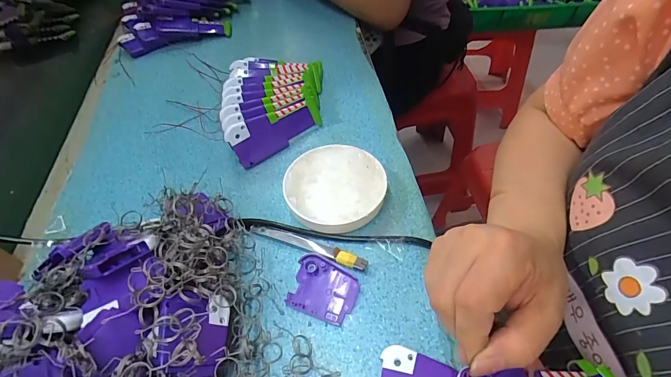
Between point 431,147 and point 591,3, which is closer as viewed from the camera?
point 591,3

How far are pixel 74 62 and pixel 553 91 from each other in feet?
2.62

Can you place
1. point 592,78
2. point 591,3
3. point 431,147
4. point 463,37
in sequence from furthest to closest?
point 431,147
point 591,3
point 463,37
point 592,78

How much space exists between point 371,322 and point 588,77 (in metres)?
0.27

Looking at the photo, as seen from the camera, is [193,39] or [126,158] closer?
[126,158]

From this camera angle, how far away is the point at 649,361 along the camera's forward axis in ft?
0.69

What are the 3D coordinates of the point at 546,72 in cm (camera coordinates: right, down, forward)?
(79.6, -43.9, 134.2)

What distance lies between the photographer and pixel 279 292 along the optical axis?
334 mm

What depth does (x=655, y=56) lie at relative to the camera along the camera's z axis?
241 mm

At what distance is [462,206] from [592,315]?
2.970 feet

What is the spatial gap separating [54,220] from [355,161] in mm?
339

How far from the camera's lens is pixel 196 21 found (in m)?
0.62

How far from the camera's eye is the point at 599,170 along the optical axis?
0.25 metres

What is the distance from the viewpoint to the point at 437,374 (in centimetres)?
27.8

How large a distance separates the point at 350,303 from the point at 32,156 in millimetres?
849

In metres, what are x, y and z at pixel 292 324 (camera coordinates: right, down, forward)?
(-0.038, 0.121, 0.315)

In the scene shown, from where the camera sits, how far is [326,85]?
0.52 m

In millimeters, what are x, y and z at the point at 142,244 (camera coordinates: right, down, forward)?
(-157, 46, 289)

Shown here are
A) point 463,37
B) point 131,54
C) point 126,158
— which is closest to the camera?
point 126,158

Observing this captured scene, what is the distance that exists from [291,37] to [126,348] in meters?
0.53

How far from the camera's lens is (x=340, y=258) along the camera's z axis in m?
0.34

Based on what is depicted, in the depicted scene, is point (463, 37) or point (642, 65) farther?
point (463, 37)

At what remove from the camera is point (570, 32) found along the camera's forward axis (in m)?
1.27
